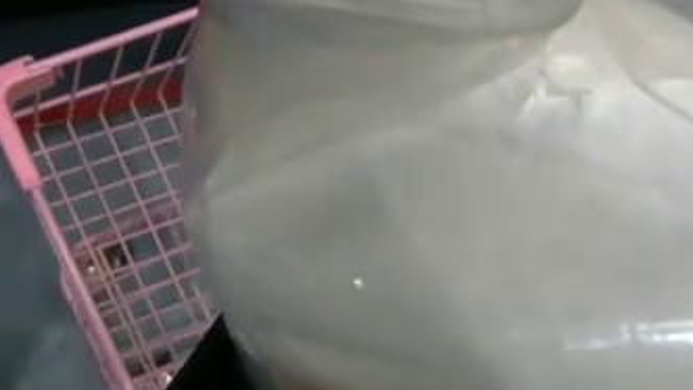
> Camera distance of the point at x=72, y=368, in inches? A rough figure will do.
Depth: 43in.
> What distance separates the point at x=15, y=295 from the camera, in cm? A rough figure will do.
Roughly 107cm.
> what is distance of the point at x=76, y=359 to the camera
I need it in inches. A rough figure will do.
43in, roughly.
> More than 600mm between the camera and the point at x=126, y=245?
yes
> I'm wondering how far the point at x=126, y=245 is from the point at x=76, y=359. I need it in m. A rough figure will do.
Close to 0.19m.
